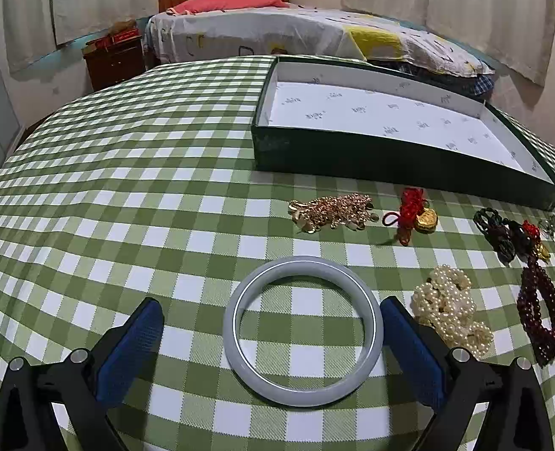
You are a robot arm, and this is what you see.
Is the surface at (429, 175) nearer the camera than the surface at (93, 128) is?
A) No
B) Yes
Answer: B
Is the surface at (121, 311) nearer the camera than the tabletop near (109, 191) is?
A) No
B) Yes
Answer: B
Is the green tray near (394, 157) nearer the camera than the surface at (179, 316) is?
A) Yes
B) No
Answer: B
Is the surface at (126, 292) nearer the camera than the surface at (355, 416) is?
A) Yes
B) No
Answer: B
